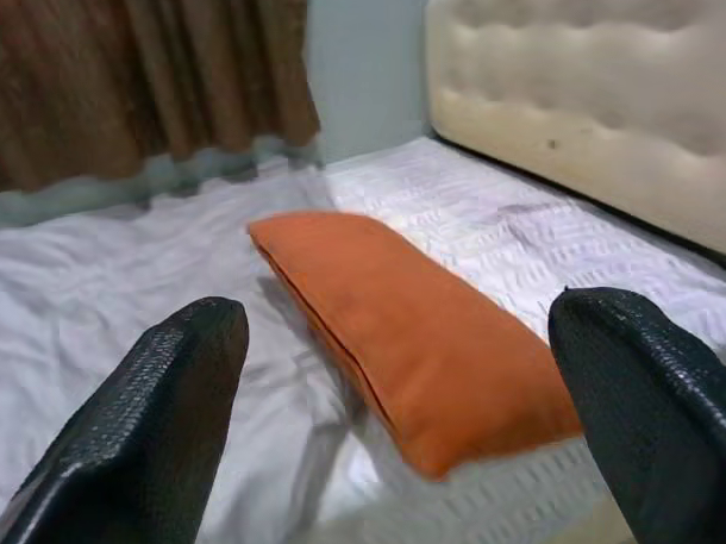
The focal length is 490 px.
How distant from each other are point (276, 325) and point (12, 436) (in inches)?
12.59

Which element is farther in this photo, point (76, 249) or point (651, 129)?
point (76, 249)

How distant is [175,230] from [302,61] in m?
0.465

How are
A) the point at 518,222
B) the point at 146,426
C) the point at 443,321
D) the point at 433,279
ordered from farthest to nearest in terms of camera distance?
the point at 518,222, the point at 433,279, the point at 443,321, the point at 146,426

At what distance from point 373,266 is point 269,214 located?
17.91 inches

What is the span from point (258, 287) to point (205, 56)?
54.1 cm

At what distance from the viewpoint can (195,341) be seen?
0.252 ft

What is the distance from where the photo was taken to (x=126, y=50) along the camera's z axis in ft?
3.123

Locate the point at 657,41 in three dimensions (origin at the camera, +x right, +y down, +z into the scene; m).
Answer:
(0.399, -0.313, 0.646)

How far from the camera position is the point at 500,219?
867 millimetres

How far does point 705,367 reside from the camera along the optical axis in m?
0.064

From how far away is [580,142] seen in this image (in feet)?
2.683

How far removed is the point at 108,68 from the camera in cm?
93.3

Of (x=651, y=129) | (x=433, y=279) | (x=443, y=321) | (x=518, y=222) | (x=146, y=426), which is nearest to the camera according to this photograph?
(x=146, y=426)

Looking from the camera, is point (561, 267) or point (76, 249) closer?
point (561, 267)

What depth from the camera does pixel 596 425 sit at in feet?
0.277

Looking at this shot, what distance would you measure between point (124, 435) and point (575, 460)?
59.4 centimetres

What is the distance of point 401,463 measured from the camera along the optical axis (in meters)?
0.485

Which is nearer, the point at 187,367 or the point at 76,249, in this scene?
the point at 187,367

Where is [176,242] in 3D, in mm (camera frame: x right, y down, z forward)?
(-349, -56, 909)

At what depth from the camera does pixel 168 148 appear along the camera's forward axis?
1.057 meters

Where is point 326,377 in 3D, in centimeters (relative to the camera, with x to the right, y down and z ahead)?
(-4.0, 11.5, 52.9)

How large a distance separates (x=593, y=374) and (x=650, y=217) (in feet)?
2.485
